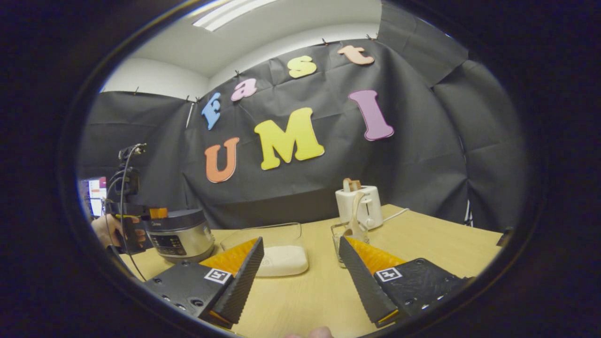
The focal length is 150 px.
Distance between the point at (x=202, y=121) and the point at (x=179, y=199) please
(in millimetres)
771 millimetres
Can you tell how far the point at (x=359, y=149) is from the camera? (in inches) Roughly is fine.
26 inches
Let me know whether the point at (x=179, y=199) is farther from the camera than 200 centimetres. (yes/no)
No
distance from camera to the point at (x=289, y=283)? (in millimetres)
268 millimetres
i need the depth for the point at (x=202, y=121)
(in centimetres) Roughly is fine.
105 centimetres
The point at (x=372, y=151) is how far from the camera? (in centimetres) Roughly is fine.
65 centimetres
